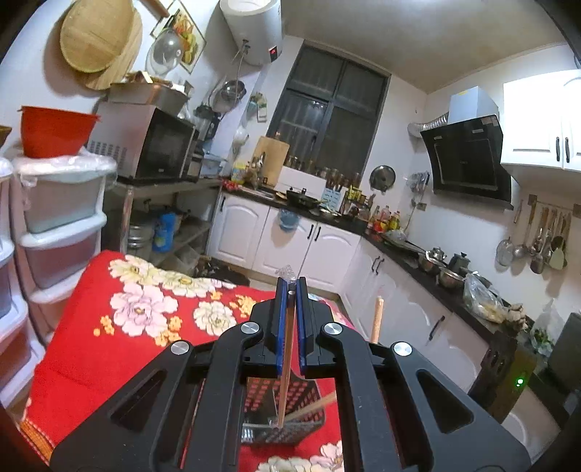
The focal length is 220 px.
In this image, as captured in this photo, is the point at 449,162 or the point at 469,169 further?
the point at 449,162

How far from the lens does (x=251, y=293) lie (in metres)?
0.655

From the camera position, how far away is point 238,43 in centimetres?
130.6

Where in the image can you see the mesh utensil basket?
(296, 433)

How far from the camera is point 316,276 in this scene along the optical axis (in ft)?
6.448

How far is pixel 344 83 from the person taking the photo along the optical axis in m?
2.202

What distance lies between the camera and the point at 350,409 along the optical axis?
41mm

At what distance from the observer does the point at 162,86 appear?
0.565m

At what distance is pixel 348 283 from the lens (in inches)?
74.13

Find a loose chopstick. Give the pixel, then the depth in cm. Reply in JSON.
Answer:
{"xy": [309, 410], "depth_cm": 23.7}

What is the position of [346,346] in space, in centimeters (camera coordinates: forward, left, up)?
(6.4, -1.8, -3.7)

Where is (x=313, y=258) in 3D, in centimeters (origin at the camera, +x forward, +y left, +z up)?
(192.0, -20.4, -22.6)

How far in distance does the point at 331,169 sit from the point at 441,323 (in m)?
1.952

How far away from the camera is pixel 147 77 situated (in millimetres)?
537

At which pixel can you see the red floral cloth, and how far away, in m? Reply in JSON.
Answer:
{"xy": [120, 345], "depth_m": 0.294}

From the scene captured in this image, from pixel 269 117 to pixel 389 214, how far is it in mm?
1606

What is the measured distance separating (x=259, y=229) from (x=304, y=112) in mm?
1497

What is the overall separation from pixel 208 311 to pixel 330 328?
0.500 m

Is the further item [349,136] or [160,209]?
[349,136]

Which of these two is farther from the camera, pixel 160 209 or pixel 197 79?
pixel 197 79
